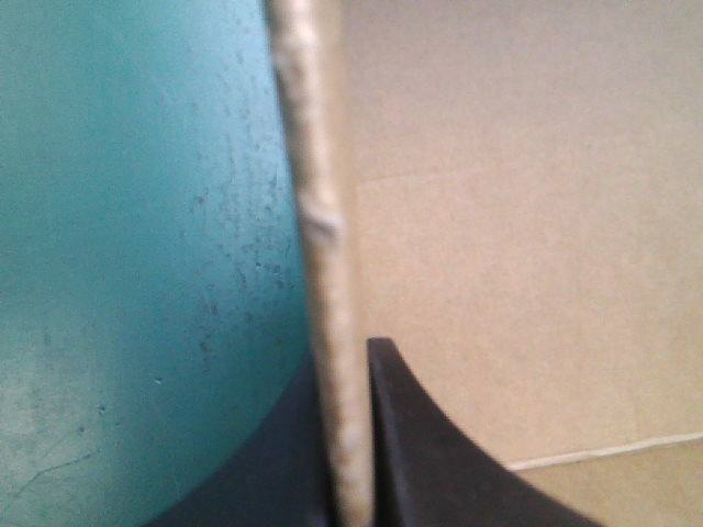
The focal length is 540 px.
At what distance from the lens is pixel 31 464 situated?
0.264m

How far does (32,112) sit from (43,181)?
1.44 inches

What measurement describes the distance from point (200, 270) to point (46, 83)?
0.125 m

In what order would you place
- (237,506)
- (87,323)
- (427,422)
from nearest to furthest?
(237,506), (427,422), (87,323)

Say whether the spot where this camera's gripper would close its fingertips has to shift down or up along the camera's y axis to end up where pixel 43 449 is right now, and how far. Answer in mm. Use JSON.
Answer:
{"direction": "down", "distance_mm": 72}

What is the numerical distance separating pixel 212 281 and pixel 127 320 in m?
0.045

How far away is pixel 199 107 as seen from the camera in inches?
11.42

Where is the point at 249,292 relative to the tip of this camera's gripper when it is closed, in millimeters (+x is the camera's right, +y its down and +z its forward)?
(-52, -2, 162)

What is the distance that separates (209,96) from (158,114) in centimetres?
2.8

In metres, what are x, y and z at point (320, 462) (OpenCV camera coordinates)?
(-0.004, 0.031, 0.074)

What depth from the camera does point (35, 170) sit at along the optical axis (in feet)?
0.914

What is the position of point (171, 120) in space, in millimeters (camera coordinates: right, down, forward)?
(-92, -61, 288)

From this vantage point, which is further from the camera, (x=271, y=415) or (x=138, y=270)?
(x=138, y=270)

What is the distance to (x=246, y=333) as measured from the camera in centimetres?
28.0

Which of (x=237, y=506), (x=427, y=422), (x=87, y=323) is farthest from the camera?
(x=87, y=323)

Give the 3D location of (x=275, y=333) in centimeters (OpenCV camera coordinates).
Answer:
(-3.7, 5.0, 28.1)

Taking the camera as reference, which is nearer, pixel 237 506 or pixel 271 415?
pixel 237 506

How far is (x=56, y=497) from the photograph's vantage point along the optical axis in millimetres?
264

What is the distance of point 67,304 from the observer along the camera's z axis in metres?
0.273

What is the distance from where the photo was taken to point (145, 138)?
11.24 inches

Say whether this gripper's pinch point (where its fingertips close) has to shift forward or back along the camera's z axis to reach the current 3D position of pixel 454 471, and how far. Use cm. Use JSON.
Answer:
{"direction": "back", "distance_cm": 5.1}

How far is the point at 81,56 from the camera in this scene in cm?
28.7

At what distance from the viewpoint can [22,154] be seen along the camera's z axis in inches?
10.98

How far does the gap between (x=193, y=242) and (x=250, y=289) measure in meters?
0.038

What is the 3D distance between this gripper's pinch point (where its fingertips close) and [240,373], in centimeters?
17.2

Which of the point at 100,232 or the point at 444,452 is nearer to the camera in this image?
the point at 444,452

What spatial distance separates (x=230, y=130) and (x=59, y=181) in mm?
89
